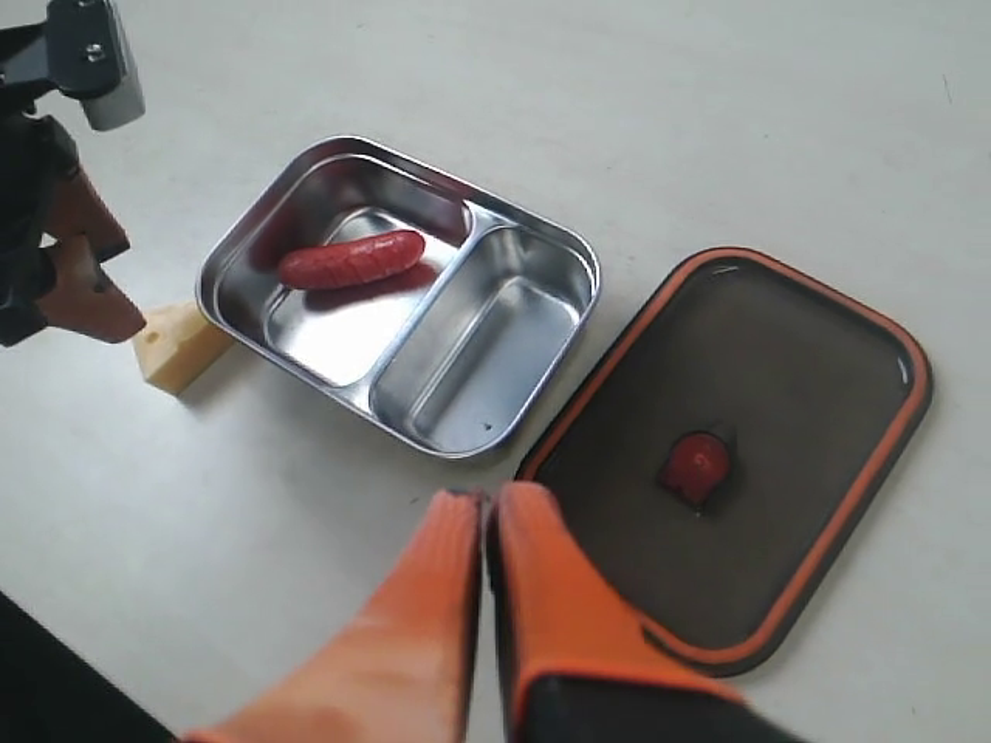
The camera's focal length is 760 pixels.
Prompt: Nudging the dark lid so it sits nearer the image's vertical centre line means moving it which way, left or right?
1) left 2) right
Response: 1

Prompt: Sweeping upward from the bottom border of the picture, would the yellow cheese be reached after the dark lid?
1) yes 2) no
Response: 1

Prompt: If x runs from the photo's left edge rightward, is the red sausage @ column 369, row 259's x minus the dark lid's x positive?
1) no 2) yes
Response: 1

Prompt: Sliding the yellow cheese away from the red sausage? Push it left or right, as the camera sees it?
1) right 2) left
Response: 2

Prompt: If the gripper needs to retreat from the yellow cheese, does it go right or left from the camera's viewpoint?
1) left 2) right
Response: 2

